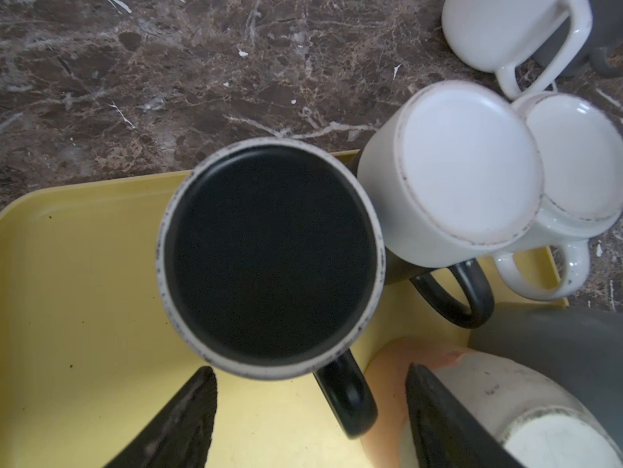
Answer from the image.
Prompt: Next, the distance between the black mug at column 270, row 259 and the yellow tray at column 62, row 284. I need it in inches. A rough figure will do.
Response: 6 in.

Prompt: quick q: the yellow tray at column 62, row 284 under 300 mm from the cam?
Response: Yep.

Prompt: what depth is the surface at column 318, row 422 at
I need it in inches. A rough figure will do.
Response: 7 in.

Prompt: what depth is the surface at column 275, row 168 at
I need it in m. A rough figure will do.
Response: 0.10 m.

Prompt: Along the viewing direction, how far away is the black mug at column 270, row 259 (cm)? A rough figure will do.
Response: 9 cm.

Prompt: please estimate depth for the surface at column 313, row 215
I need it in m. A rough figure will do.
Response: 0.10 m.

